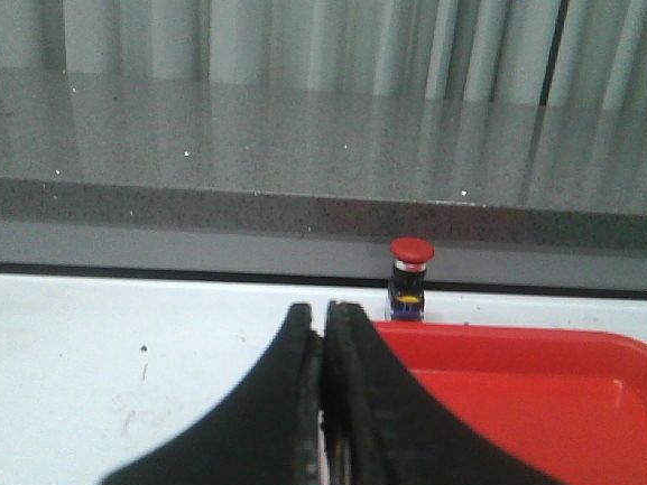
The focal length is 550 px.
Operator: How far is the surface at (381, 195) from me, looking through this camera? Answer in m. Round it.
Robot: ~0.53 meters.
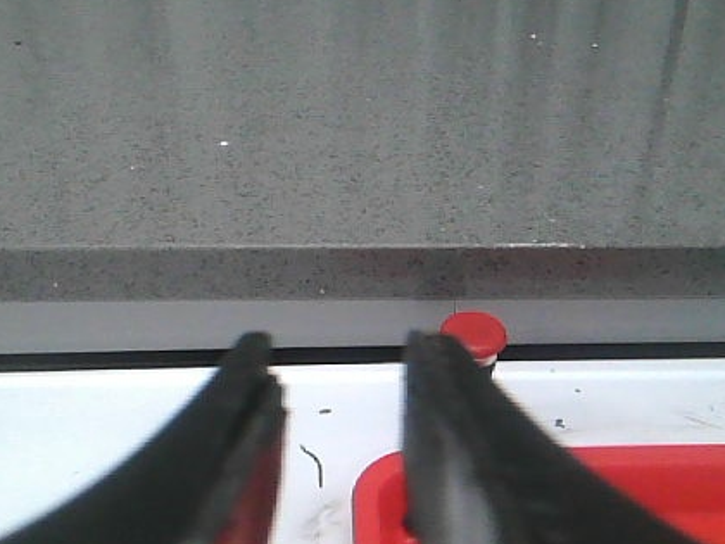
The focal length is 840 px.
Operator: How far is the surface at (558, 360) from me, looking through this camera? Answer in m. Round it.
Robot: ~0.60 meters.
